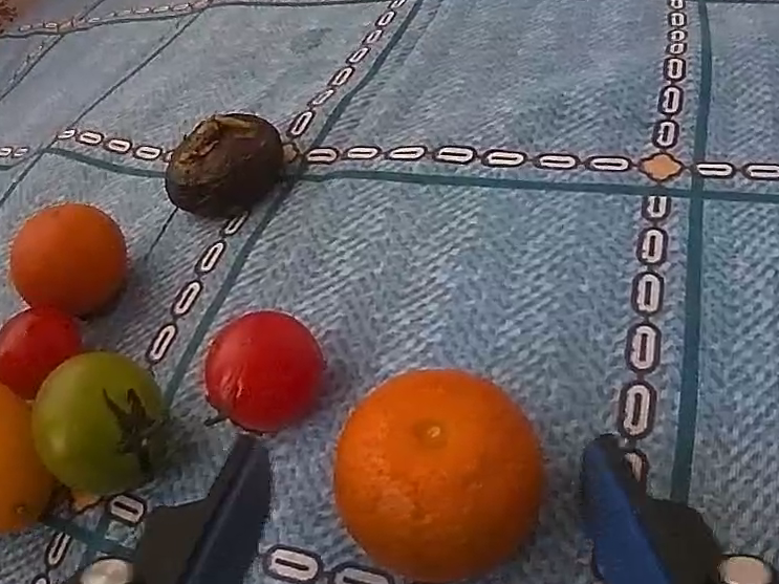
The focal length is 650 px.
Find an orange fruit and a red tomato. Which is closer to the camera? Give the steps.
Orange fruit: at (436, 453), depth ~ 10.5 cm
Red tomato: at (261, 359), depth ~ 13.8 cm
Comparison: 10.5 < 13.8
Closer: orange fruit
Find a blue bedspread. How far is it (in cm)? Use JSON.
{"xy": [716, 159], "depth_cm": 17.5}
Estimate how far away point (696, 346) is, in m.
0.138
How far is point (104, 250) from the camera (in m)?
0.176
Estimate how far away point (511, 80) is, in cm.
22.2
